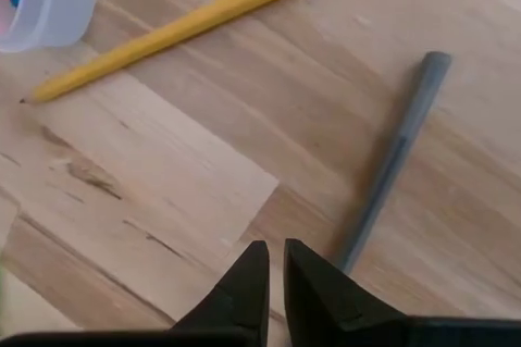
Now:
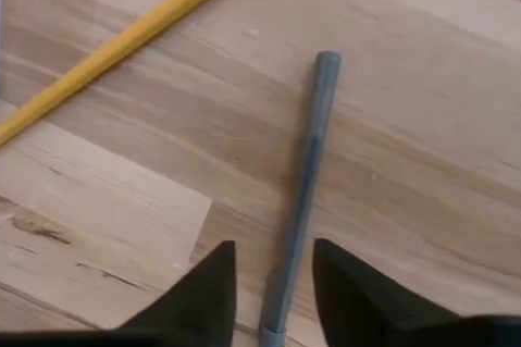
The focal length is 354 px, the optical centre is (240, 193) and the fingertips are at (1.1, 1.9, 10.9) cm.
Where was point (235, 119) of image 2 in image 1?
[322, 104]
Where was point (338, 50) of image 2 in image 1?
[449, 52]
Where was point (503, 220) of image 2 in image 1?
out of view
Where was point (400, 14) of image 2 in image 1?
out of view
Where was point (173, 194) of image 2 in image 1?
[239, 168]
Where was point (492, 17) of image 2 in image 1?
out of view
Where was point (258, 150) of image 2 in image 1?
[338, 140]
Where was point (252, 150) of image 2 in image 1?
[332, 139]
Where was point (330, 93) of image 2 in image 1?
[431, 95]
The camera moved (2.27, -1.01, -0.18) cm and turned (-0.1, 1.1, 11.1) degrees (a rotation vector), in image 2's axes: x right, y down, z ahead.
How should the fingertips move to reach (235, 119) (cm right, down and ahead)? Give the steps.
Same point in image 1: (322, 104)
Lens distortion: small
Corrected for the turn = (322, 104) rotated by (0.1, -1.1, -11.1) degrees = (296, 90)
Parallax in x = 296 - 235 = 61 px
Pixels from centre = 296 - 240 = 56 px
Depth = (focal length * move right - pixels from centre * move ahead) / parallax = (354 * 2.27 - 56 * (-0.18)) / 61 = (803.58 - (-10.08)) / 61 = 813.66 / 61 = 13.3 cm
Right of the camera = (x - centre x) * depth / focal length = (235 - 240) * 13.3 / 354 = -0.2 cm
Down from the camera = (y - centre y) * depth / focal length = (119 - 193) * 13.3 / 354 = -2.8 cm
From the fingertips = (right, down, depth) - fingertips = (-0.2, -2.8, 13.3) - (1.1, 1.9, 10.9) = (-1.3, -4.7, 2.4) cm
Between the fingers? no
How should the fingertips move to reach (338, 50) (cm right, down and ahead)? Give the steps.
Same point in image 1: (449, 52)
Lens distortion: small
Corrected for the turn = (449, 52) rotated by (0.1, -1.1, -11.1) degrees = (409, 16)
Parallax in x = 409 - 338 = 71 px
Pixels from centre = 409 - 240 = 169 px
Depth = (focal length * move right - pixels from centre * move ahead) / parallax = (354 * 2.27 - 169 * (-0.18)) / 71 = (803.58 - (-30.42)) / 71 = 834 / 71 = 11.7 cm
Right of the camera = (x - centre x) * depth / focal length = (338 - 240) * 11.7 / 354 = 3.2 cm
Down from the camera = (y - centre y) * depth / focal length = (50 - 193) * 11.7 / 354 = -4.7 cm
From the fingertips = (right, down, depth) - fingertips = (3.2, -4.7, 11.7) - (1.1, 1.9, 10.9) = (2.1, -6.6, 0.8) cm
Between the fingers? no
